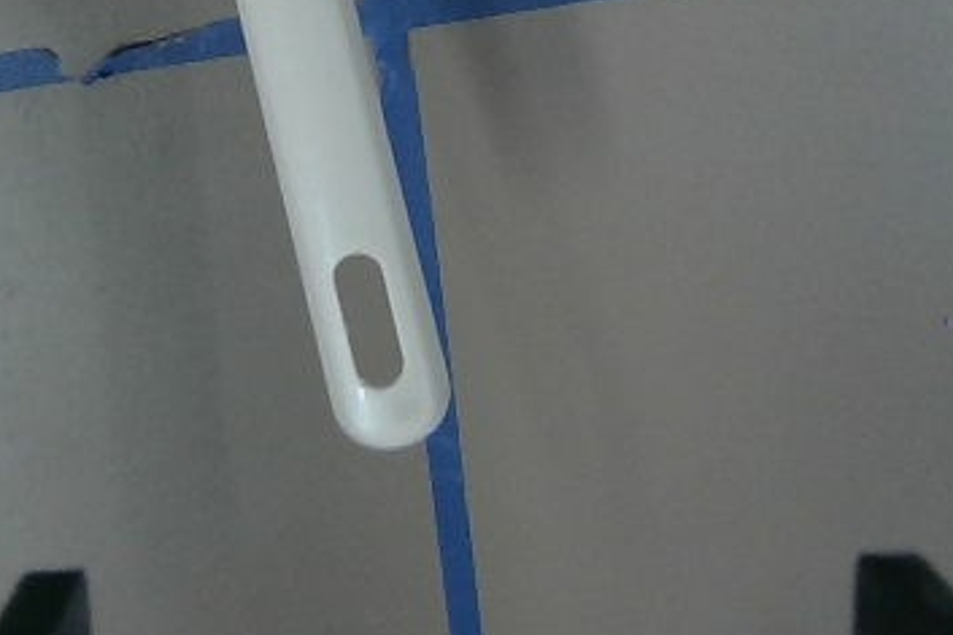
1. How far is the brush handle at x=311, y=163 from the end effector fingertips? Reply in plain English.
The distance separating the brush handle at x=311, y=163 from the fingertips is 4.1 inches.
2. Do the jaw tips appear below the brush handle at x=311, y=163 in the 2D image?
Yes.
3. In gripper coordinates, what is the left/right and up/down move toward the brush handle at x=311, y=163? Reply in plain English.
In the gripper's frame, pointing the fingers straight at the brush handle at x=311, y=163 calls for a shift of 1.0 inches left and 1.7 inches up.
